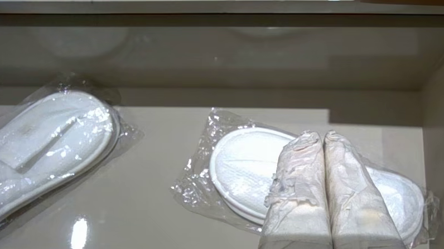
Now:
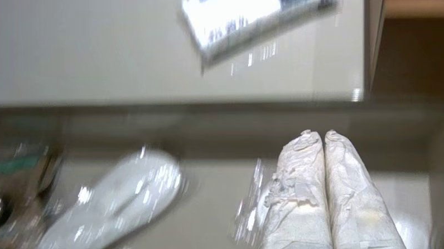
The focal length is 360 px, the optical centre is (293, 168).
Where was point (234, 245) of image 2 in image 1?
[185, 208]
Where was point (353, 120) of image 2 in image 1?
[332, 48]
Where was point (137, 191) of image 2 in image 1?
[54, 140]
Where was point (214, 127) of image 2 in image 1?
[152, 54]
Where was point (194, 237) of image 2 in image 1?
[131, 198]
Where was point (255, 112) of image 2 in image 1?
[203, 30]
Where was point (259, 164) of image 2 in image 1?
[215, 108]
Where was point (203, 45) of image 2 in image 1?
out of view
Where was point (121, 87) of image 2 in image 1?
out of view
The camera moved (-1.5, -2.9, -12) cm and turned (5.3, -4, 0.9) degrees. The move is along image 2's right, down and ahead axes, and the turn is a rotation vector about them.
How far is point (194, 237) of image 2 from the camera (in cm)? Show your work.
Match in image 1: (131, 198)
Lens distortion: small
Without the rotation = (131, 198) rotated by (-5.3, 4, -0.9) degrees = (159, 233)
Parallax in x = 159 - 194 = -35 px
Pixels from centre = 159 - 293 = -134 px
Depth = (focal length * move right - pixels from centre * move ahead) / parallax = (360 * (-1.5) - (-134) * (-12)) / (-35) = (-540 - 1608) / (-35) = -2148 / (-35) = 61.4 cm
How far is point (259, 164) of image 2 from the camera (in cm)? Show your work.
Match in image 1: (215, 108)
Lens distortion: small
Without the rotation = (215, 108) rotated by (-5.3, 4, -0.9) degrees = (241, 143)
Parallax in y = 143 - 164 = -21 px
Pixels from centre = 143 - 168 = -25 px
Depth = (focal length * move down - pixels from centre * move ahead) / parallax = (360 * (-2.9) - (-25) * (-12)) / (-21) = (-1044 - 300) / (-21) = -1344 / (-21) = 64.0 cm
